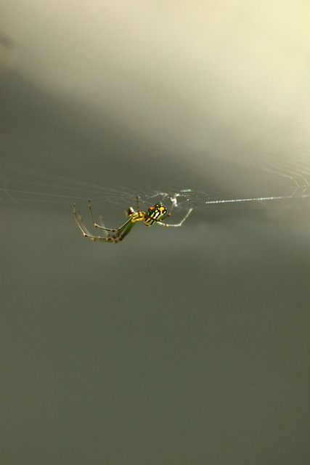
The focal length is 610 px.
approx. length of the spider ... 1.8 centimeters
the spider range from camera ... 10.1 centimeters
